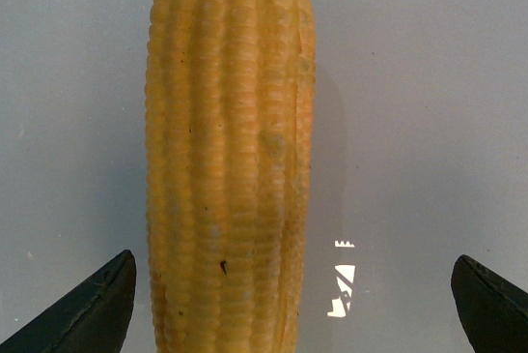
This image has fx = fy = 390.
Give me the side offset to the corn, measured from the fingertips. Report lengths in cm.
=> 1.6 left
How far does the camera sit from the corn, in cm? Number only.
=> 9.7
